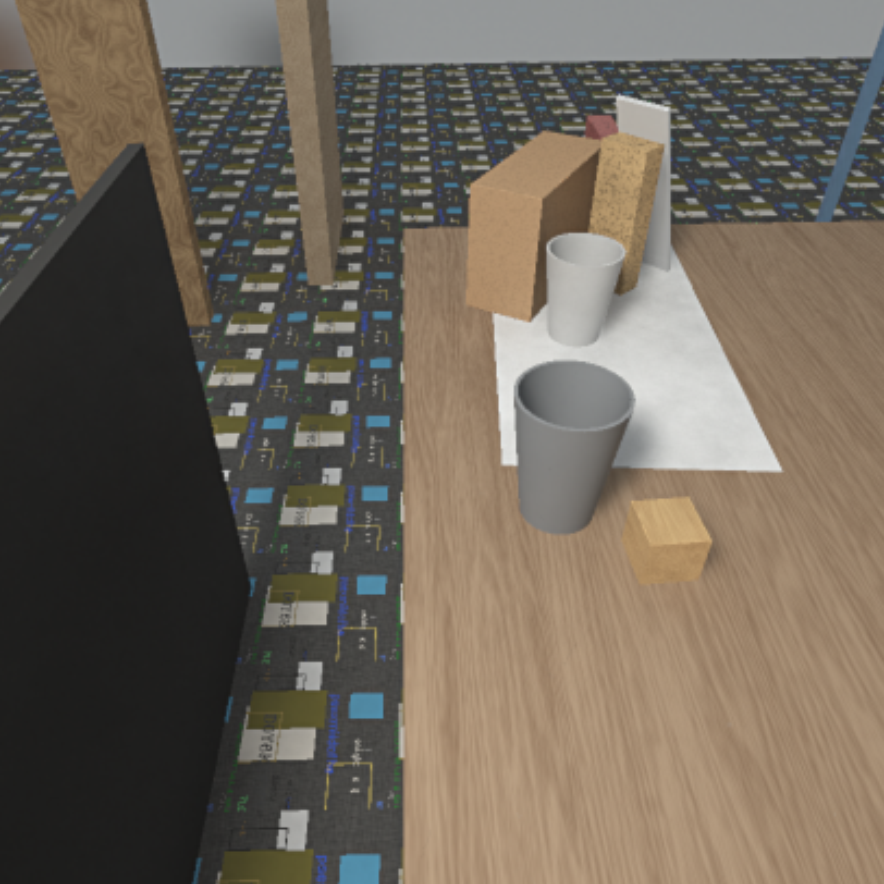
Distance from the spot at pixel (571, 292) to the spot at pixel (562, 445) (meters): 0.28m
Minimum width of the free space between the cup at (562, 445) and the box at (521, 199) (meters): 0.24m
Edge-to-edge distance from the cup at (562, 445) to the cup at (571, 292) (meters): 0.19m
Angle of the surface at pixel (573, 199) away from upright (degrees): 0 deg
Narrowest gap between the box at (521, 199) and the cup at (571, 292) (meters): 0.01m
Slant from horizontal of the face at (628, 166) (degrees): 90 deg
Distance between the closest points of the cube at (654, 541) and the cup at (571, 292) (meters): 0.26m
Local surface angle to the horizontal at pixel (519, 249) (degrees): 90 deg
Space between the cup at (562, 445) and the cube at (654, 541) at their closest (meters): 0.02m
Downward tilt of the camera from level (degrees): 40 deg
